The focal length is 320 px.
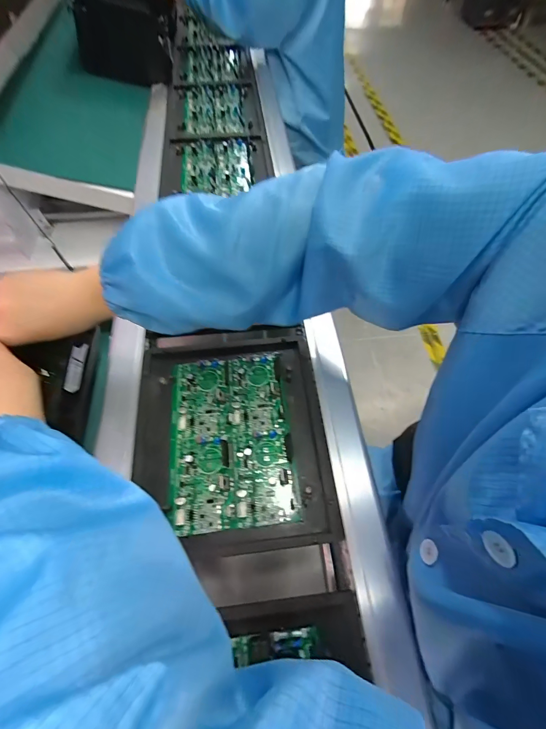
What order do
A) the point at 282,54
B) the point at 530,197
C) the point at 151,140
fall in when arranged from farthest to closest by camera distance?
the point at 282,54 → the point at 151,140 → the point at 530,197

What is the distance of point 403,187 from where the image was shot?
0.248 metres

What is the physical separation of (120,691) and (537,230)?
31.9 centimetres

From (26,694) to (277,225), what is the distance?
11.96 inches

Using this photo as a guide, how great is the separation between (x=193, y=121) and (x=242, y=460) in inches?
31.93

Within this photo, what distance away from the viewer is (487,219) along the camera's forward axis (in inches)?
8.63

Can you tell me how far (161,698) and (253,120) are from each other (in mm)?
964

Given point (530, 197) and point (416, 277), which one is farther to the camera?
point (416, 277)

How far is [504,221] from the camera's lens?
0.712ft

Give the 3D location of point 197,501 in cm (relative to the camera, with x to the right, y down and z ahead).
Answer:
(-8.7, 15.9, 37.3)

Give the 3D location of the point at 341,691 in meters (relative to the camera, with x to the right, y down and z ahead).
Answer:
(0.028, 0.134, 0.133)

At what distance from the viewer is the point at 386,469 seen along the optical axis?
0.532 m

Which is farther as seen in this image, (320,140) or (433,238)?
(320,140)

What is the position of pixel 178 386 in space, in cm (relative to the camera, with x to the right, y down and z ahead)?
(-12.8, 3.0, 44.0)

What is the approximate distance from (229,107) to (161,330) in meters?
0.757

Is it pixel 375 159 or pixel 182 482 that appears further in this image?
pixel 182 482

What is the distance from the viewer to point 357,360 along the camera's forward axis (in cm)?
123.9

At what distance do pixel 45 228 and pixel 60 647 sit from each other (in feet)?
2.808

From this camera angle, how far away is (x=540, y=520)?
0.530ft

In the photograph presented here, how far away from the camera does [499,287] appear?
23.5cm

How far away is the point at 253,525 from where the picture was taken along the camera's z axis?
0.361 metres

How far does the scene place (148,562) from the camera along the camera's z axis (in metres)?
0.182

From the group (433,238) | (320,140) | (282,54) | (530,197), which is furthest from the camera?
(320,140)
